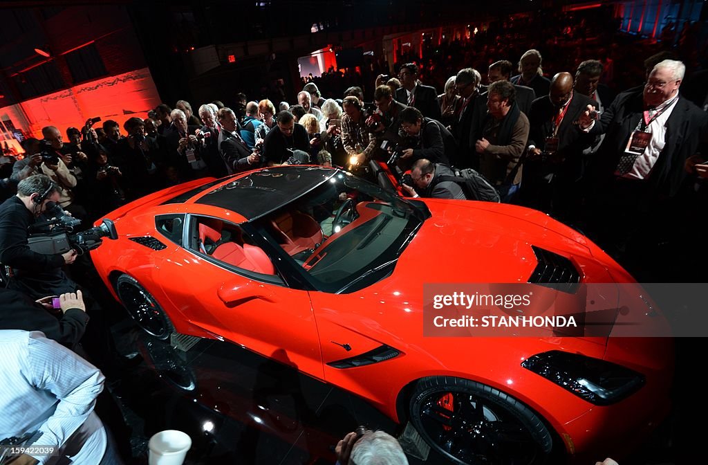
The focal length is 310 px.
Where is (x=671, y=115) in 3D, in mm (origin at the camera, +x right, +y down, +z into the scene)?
(2666, -978, 2637)

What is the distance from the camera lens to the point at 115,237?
252cm

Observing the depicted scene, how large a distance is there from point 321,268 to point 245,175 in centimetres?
149

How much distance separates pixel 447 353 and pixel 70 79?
16.5 metres

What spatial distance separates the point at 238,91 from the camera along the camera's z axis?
12.1 meters

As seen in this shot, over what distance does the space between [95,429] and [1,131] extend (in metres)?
20.6

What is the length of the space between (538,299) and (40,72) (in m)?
20.2

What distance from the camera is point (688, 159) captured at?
2.46 meters

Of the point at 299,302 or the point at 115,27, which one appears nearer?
the point at 299,302

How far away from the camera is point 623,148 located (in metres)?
2.93

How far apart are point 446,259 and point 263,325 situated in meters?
1.32

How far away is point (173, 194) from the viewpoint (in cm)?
358

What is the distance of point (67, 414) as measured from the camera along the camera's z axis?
123 cm

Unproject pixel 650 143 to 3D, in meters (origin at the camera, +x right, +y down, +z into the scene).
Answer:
(2.61, -0.78, 2.77)

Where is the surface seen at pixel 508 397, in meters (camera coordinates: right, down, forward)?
(0.74, 0.79, 1.51)

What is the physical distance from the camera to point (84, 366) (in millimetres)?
1287

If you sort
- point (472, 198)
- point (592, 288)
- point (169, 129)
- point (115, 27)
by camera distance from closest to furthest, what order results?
point (592, 288) < point (472, 198) < point (169, 129) < point (115, 27)

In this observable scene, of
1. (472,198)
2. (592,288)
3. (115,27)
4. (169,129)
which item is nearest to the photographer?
(592,288)

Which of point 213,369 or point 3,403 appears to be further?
point 213,369

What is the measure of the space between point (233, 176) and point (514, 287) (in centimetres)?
275

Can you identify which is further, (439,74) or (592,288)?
(439,74)

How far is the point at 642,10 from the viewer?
30.6 feet

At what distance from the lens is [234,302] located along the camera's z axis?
215 cm
